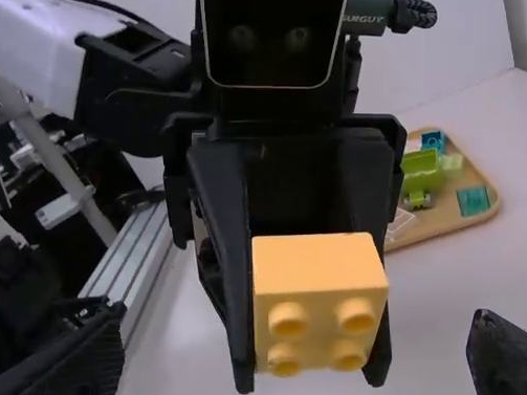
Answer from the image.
Distance of the studded block from the gripper fingertips in centimetres? Say it as you would aloud.
one centimetre
